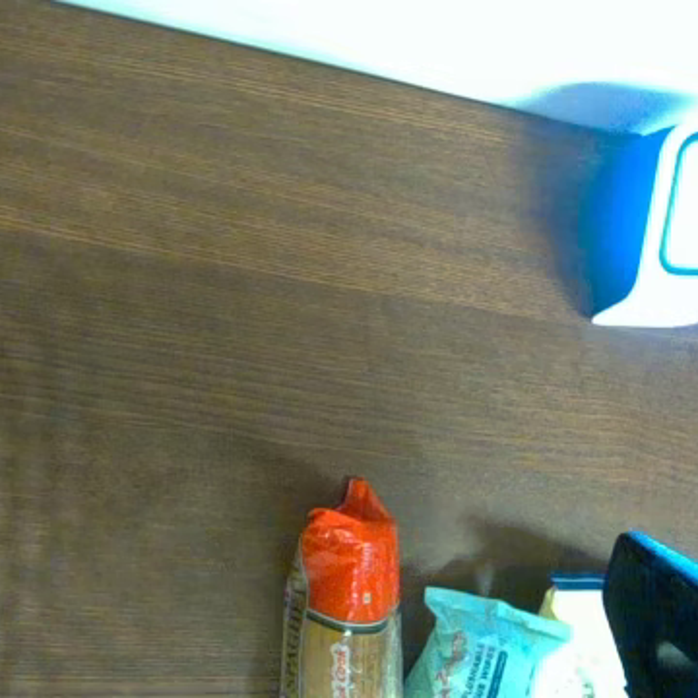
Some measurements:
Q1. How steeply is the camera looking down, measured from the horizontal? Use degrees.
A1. 72 degrees

